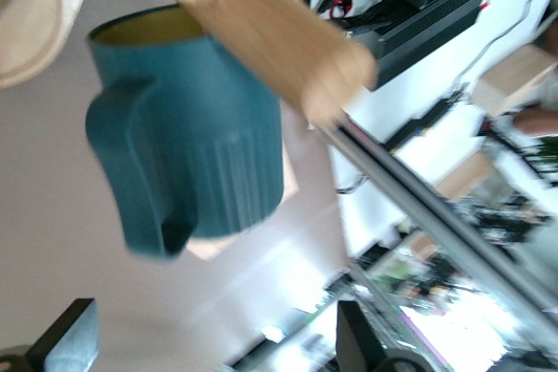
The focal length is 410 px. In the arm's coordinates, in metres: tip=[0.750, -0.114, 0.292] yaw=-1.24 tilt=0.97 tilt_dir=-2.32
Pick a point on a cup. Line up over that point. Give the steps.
Cup: at (197, 145)
Where the gripper would land: (12, 12)
Gap right in the picture ≈ 0.021 m
Gap up in the picture ≈ 0.061 m, after correcting for the viewing angle (in raw pixels, the point is below the landing spot)
Picture right, in the arm's axes = (cos(yaw), sin(yaw)) = (cos(-1.24), sin(-1.24)) = (0.325, -0.946)
Picture up, in the arm's axes = (-sin(yaw), cos(yaw)) = (0.946, 0.325)
Move = gap right * picture right + gap up * picture up = 0.021 * (0.325, -0.946) + 0.061 * (0.946, 0.325) = (0.065, 0.000) m
New position = tip + move = (0.750, -0.114) + (0.065, 0.000) = (0.815, -0.114) m
Distance to move = sqrt(0.065^2 + 0.000^2) = 0.065 m
Lined up before the move (within 0.02 m)? 0.065 >= 0.02, so no
